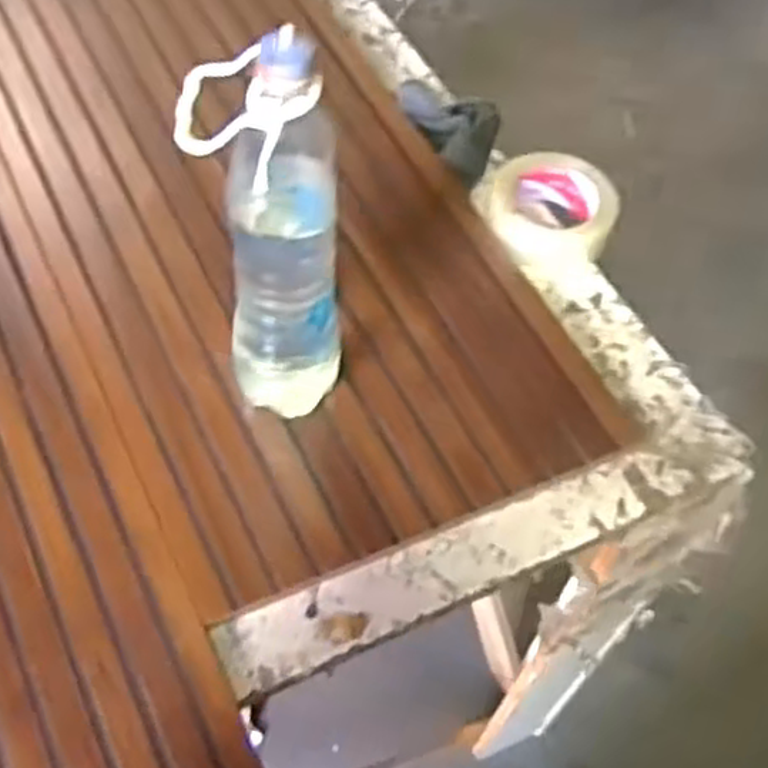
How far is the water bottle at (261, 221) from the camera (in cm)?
62.0
